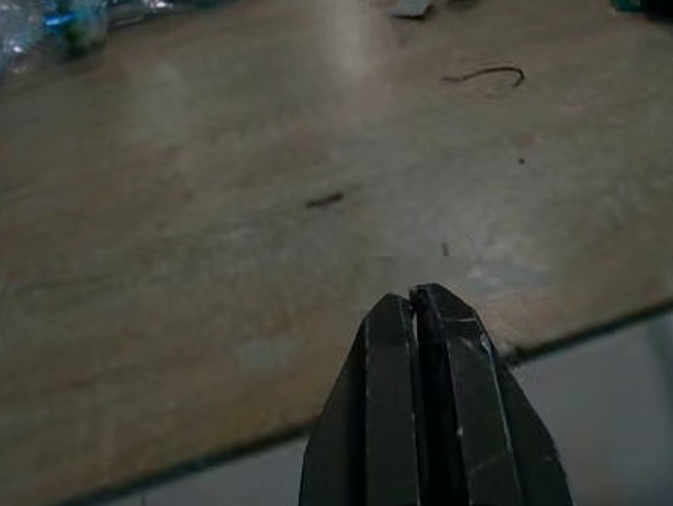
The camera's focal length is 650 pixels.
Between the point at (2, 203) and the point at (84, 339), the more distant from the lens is the point at (2, 203).
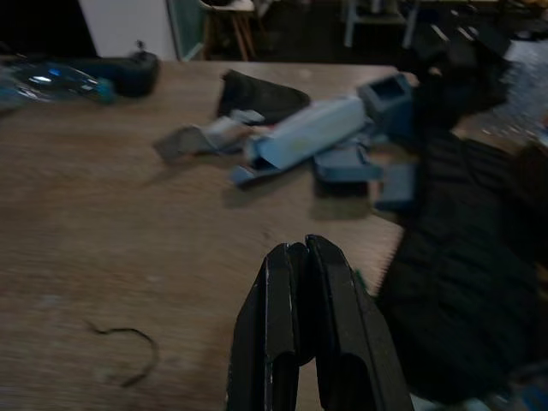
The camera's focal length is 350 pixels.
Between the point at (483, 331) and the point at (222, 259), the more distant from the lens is the point at (222, 259).
